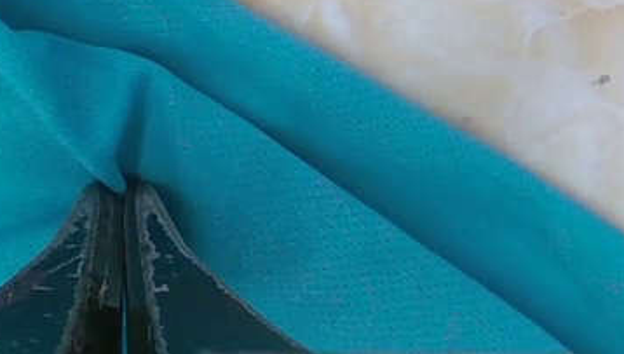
camera to point column 579, row 309 distance pls
I need it in metres. Leave out the unit.
=> 0.181
point column 147, row 326 further from lens than point column 349, row 321
=> Nope
Point column 307, row 147 from point column 466, row 281, distance, in metres? Leave out the unit.
=> 0.043
Camera-to-point column 466, row 281 range, in metres? Leave out the unit.
=> 0.167
